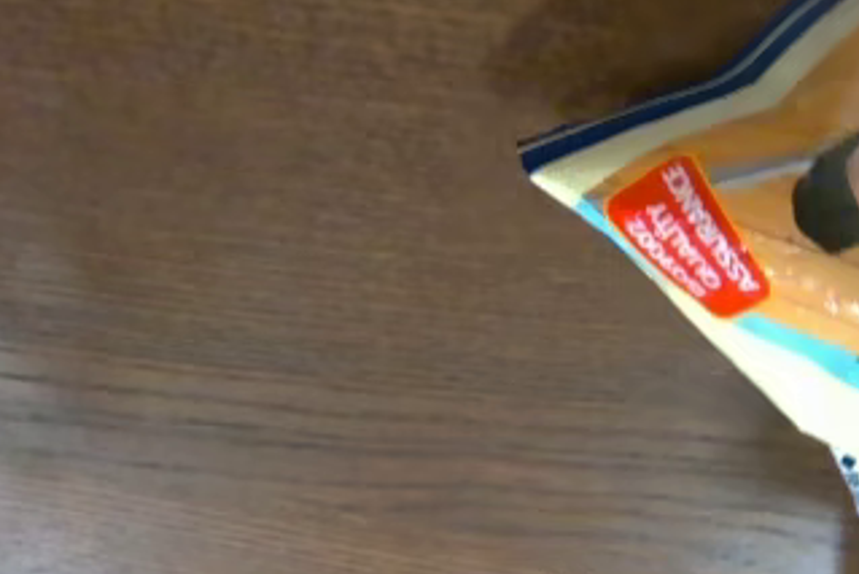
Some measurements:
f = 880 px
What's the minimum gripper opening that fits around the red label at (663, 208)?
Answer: 14 millimeters
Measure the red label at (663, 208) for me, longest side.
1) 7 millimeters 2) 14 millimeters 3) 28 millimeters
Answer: 3
